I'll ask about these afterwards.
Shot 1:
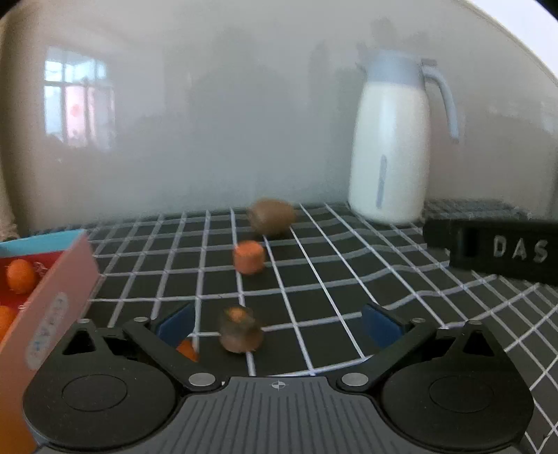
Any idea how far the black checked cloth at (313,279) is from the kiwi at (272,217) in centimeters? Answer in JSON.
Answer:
{"answer_cm": 10.1}
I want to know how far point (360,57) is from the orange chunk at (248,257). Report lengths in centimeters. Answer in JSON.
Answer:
{"answer_cm": 40.2}
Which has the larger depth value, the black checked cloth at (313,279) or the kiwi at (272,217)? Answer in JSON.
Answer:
{"answer": "kiwi"}
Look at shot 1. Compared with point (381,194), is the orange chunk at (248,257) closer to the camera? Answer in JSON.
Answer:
{"answer": true}
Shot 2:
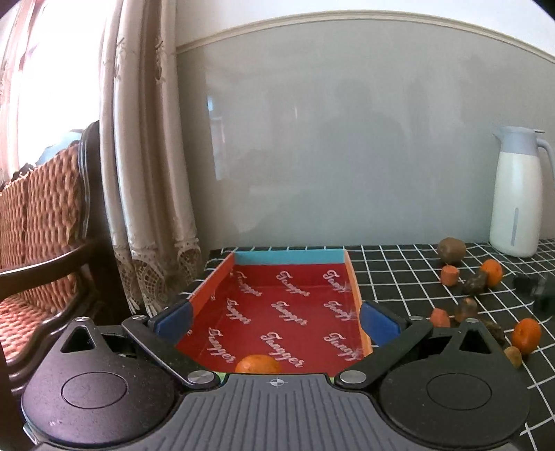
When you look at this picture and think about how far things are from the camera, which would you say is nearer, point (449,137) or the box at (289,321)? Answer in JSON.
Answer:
{"answer": "box at (289,321)"}
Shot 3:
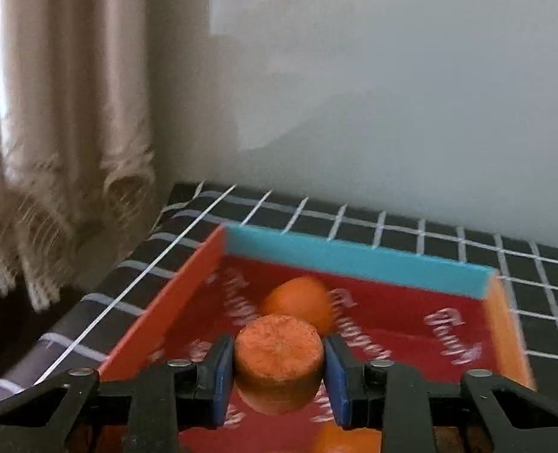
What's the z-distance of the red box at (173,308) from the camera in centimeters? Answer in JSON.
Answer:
{"answer_cm": 21.3}
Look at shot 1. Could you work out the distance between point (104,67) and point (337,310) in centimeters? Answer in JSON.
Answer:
{"answer_cm": 51.2}
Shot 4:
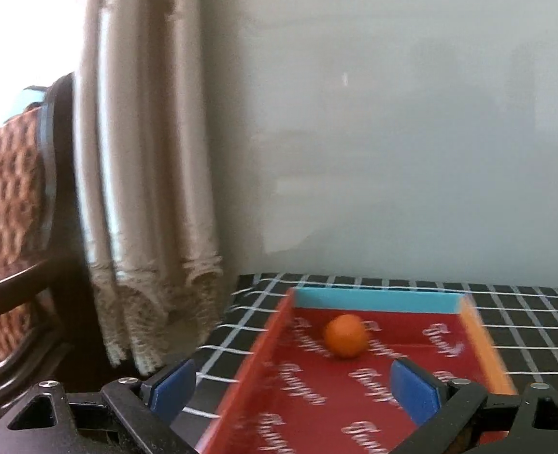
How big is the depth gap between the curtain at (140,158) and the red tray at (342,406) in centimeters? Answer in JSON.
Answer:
{"answer_cm": 24.6}
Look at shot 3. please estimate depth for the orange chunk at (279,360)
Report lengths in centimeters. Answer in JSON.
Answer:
{"answer_cm": 12.7}
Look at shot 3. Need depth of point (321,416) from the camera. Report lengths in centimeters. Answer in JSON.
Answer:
{"answer_cm": 20.3}
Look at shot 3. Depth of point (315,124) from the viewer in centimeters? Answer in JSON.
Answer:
{"answer_cm": 45.1}
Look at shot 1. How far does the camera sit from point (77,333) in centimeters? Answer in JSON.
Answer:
{"answer_cm": 7.0}
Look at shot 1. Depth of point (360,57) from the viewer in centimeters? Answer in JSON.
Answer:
{"answer_cm": 36.8}
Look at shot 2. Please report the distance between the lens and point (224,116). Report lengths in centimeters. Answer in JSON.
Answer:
{"answer_cm": 54.8}
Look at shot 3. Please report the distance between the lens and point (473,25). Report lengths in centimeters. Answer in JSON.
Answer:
{"answer_cm": 36.3}
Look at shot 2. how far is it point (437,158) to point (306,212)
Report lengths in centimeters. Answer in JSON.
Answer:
{"answer_cm": 32.3}
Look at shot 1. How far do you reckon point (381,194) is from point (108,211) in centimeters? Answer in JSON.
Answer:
{"answer_cm": 46.6}
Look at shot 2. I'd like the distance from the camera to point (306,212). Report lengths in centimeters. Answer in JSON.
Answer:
{"answer_cm": 56.9}
